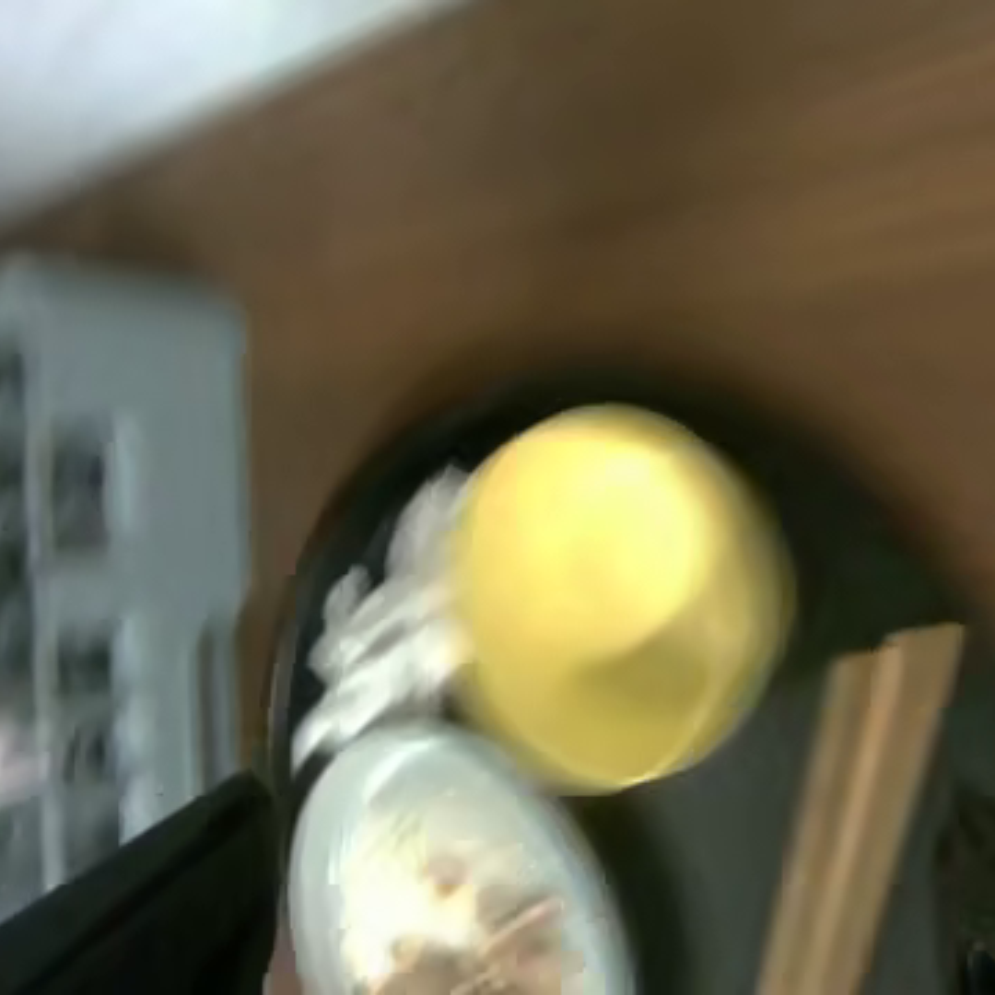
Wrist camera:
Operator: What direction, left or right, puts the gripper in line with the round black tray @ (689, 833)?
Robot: right
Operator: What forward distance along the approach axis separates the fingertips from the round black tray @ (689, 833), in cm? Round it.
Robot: 18
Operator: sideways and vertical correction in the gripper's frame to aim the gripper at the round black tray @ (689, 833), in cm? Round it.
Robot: right 3 and down 18
